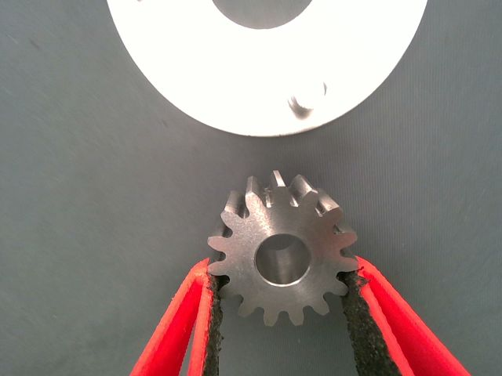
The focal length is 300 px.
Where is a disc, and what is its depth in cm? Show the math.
Position in the image: (286, 78)
Edge pixels: (139, 68), (393, 68)
Apparent span = 393 - 139 = 254 px
Real span ≈ 11.1 cm
Distance from the camera = focal length · real span / apparent span = 300 · 11.1 / 254 = 13.1 cm
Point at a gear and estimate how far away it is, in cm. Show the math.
Position in the image: (281, 231)
Edge pixels: (257, 307), (314, 188)
Apparent span = √((314 - 257)² + (307 - 188)²) = 132 px
Real span ≈ 3.8 cm
Distance from the camera = focal length · real span / apparent span = 300 · 3.8 / 132 = 8.6 cm
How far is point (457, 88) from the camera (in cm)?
13.7
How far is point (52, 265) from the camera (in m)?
0.167
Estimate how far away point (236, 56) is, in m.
0.131
